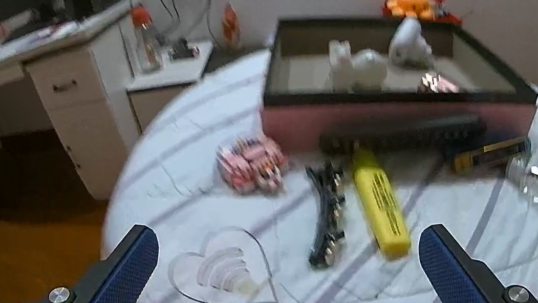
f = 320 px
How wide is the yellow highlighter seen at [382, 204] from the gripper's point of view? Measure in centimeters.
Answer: I'd put it at 2.5 centimeters.
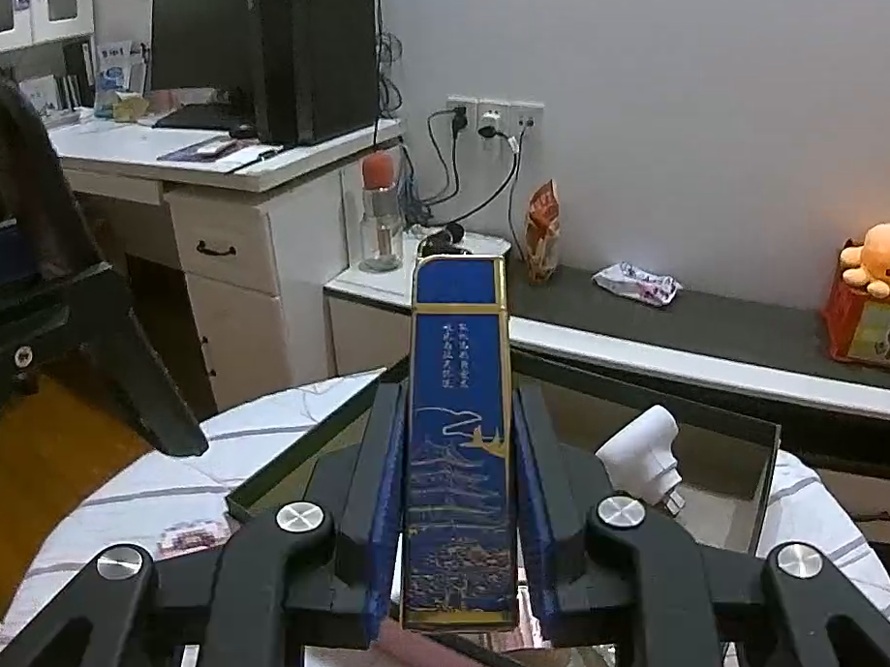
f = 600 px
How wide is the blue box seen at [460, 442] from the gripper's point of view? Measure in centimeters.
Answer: I'd put it at 1.7 centimeters.
